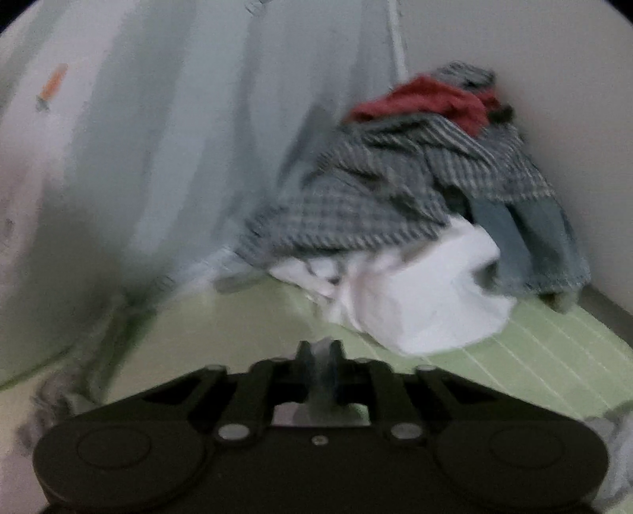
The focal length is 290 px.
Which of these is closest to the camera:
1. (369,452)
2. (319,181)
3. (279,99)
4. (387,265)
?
(369,452)

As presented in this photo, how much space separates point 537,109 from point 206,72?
0.425 meters

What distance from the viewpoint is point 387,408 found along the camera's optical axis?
0.216 feet

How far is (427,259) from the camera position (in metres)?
0.209

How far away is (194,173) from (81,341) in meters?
0.285

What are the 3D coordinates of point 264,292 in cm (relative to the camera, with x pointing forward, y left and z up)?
(39.2, 7.9, -2.2)

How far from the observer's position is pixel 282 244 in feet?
0.825

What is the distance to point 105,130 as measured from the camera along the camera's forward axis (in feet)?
0.812

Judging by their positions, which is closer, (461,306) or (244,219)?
(461,306)

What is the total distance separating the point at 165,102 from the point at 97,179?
0.417ft

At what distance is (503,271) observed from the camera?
259 mm

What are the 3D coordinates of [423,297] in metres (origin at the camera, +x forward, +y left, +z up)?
(0.214, -0.076, -0.016)

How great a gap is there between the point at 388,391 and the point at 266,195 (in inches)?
16.30

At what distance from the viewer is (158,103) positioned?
0.892 feet

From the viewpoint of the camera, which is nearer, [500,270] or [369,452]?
[369,452]

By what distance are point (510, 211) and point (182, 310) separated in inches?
17.59

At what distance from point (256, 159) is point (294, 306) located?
217 mm

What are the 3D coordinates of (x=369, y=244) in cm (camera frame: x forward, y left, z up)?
(24.5, -3.9, 2.7)

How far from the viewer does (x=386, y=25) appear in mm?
366

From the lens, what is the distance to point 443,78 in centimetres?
27.2

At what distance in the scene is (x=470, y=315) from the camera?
0.817 feet

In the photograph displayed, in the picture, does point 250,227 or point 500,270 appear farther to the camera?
point 250,227

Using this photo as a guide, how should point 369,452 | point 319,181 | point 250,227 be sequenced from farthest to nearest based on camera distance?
1. point 250,227
2. point 319,181
3. point 369,452
